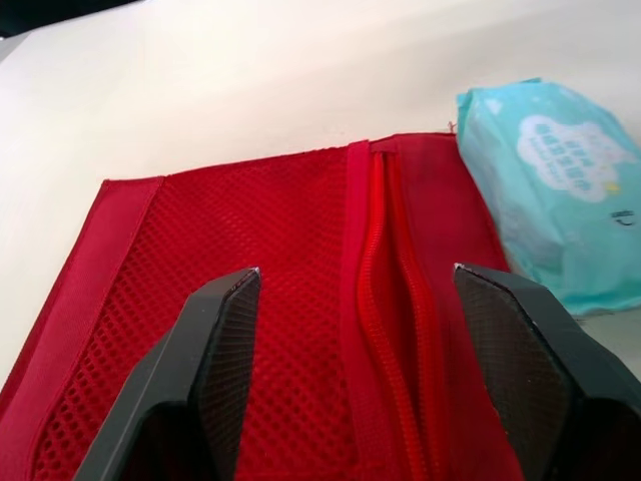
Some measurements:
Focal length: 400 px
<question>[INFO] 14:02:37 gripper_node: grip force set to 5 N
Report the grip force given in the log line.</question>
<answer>The grip force was set to 5 N.</answer>
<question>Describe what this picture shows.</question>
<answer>A red mesh pouch with its zipper open lies on a white surface beside a light blue-green plastic packet, with two dark gripper fingers in the foreground.</answer>
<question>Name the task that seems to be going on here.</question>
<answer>Possibly putting something into a pouch</answer>
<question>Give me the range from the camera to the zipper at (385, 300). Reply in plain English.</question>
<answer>The zipper at (385, 300) is at a depth of 12 centimeters.</answer>
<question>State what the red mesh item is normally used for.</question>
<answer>Holding and carrying small items</answer>
